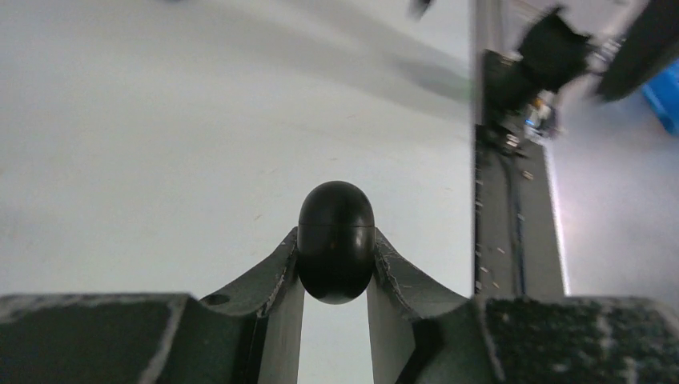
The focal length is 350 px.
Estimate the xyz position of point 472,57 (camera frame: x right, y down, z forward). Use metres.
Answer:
(0.213, -0.221, 0.561)

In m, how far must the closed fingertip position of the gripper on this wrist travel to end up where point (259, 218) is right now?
0.204

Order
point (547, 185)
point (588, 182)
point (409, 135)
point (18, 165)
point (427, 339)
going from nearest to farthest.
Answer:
point (427, 339) < point (18, 165) < point (409, 135) < point (547, 185) < point (588, 182)

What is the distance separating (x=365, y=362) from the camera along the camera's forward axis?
0.310 m

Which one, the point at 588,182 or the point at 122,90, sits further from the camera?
the point at 588,182

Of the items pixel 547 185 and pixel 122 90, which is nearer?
pixel 122 90

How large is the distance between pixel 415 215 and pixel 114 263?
0.969 feet

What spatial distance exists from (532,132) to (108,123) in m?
0.547

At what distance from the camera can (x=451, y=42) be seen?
1.839 feet

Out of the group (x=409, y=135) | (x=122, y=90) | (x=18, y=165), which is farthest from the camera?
(x=409, y=135)

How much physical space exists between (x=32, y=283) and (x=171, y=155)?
14.7cm

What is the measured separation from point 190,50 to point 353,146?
21.8 centimetres

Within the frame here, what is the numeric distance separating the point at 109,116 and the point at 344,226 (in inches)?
13.22

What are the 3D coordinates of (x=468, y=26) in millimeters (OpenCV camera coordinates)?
(221, -291, 598)

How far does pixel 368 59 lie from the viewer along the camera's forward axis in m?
0.482

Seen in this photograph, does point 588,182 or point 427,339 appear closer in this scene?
point 427,339

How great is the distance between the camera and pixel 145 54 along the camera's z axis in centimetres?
37.5

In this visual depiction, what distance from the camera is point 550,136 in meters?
0.529

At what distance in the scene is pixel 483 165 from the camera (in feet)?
1.503

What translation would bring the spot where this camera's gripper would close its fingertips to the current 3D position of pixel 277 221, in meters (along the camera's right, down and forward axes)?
(-0.062, 0.010, 0.191)

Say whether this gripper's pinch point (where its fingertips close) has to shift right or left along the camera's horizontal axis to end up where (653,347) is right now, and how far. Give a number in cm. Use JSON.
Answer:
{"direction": "right", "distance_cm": 3.0}

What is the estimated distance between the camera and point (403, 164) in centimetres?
42.1

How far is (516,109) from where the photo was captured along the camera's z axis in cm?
50.2

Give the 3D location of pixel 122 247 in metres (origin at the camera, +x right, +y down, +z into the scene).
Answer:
(-0.185, 0.047, 0.289)

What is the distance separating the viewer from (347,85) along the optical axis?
448 mm

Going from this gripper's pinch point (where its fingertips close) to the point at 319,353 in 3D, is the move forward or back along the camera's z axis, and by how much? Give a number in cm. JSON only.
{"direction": "forward", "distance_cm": 15.2}

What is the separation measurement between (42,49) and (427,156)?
431 millimetres
